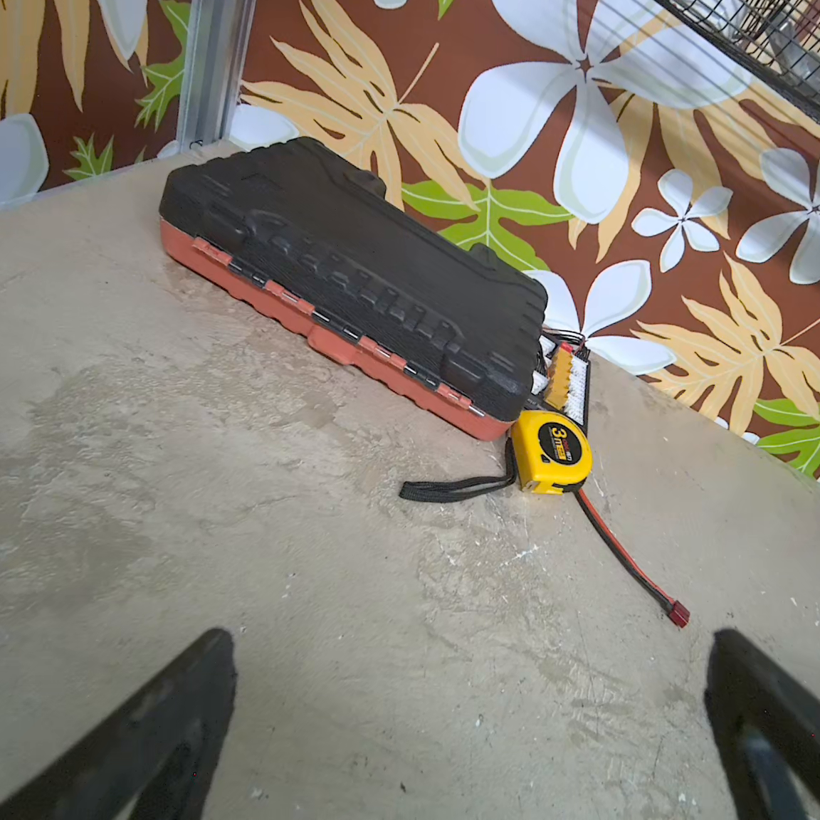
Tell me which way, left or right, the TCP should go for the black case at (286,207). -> With the gripper as reference, the black case at (286,207) sits to the left.
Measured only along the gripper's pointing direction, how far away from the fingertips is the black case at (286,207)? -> Along the gripper's pointing direction, the black case at (286,207) lies ahead of the fingertips by 287 millimeters.
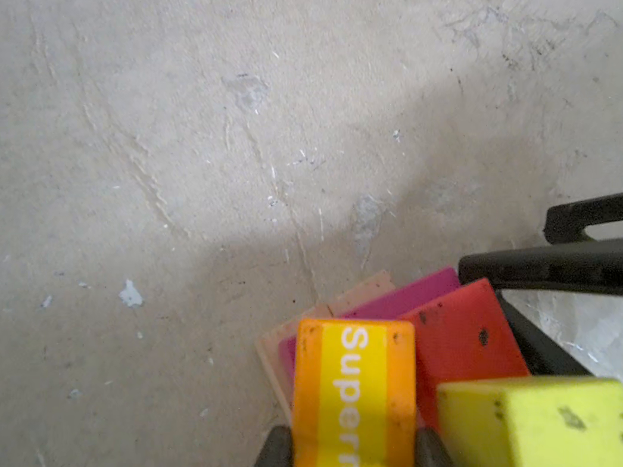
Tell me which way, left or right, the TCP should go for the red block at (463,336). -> With the gripper as reference, the red block at (463,336) sits to the right.
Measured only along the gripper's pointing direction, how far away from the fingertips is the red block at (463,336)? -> Along the gripper's pointing direction, the red block at (463,336) lies ahead of the fingertips by 25 millimeters.
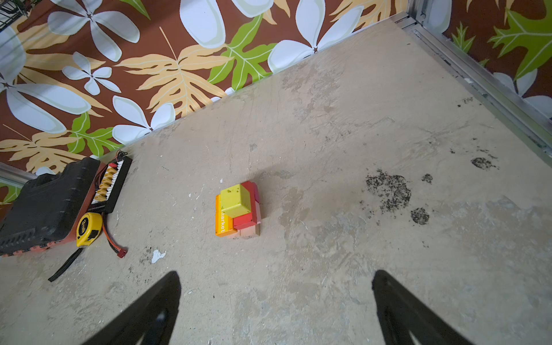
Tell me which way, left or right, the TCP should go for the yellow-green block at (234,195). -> With the gripper as reference, the yellow-green block at (234,195) sits to the left.
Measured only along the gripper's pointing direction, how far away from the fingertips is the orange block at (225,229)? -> Along the gripper's pointing direction, the orange block at (225,229) lies ahead of the fingertips by 142 millimeters.
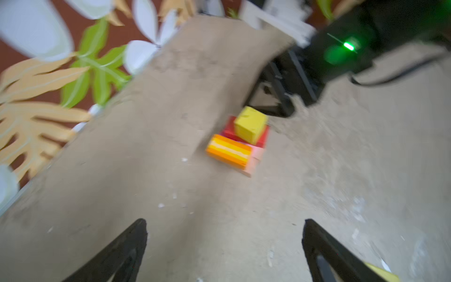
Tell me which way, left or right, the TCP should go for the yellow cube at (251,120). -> With the gripper as reference, the yellow cube at (251,120) sits to the right.
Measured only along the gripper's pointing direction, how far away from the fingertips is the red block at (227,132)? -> Along the gripper's pointing direction, the red block at (227,132) lies ahead of the fingertips by 144 millimeters.
